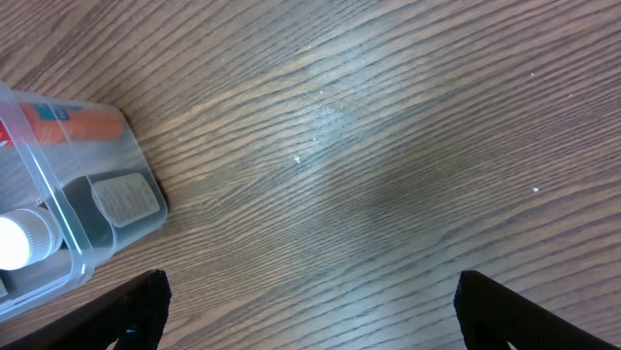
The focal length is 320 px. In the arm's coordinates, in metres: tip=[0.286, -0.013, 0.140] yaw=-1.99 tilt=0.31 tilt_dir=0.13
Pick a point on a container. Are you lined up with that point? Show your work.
Container: pixel (58, 254)
Spot straight below the gripper: (340, 187)
Error right in the image ≈ -0.156 m
Error up in the image ≈ -0.027 m
Image right, in the arm's axes = (cos(yaw), sin(yaw)) = (cos(-1.99), sin(-1.99)) = (-0.407, -0.913)
Image up, in the arm's axes = (-sin(yaw), cos(yaw)) = (0.913, -0.407)
Move = error right × image right + error up × image up = -0.156 × (-0.407, -0.913) + (-0.027) × (0.913, -0.407) = (0.039, 0.153) m
New position = tip + move = (0.286, -0.013) + (0.039, 0.153) = (0.325, 0.140) m
Length of the move = √(0.039² + 0.153²) = 0.158 m
Lined up (within 0.02 m)? 0.158 ≥ 0.02, so no
